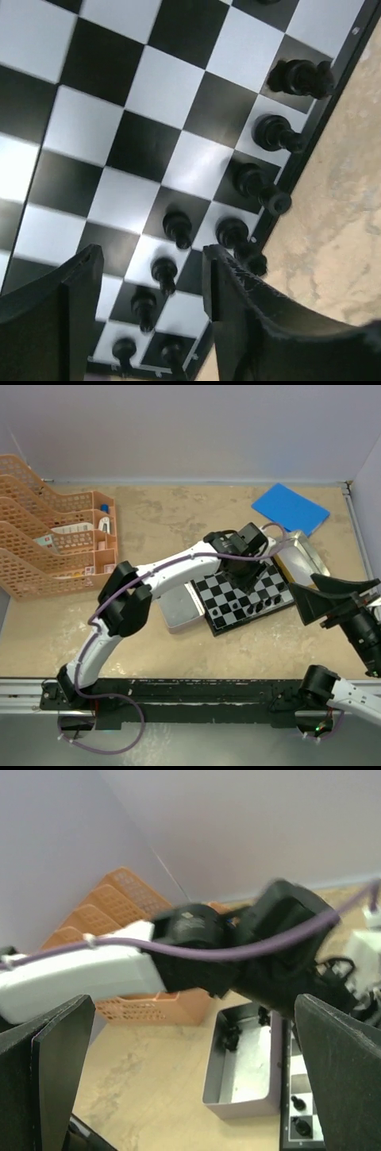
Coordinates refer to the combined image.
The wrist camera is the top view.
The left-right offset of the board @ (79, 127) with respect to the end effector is 0.039 m to the left.
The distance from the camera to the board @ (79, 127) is 0.168 m.
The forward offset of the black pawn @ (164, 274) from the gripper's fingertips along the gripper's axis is 0.019 m.
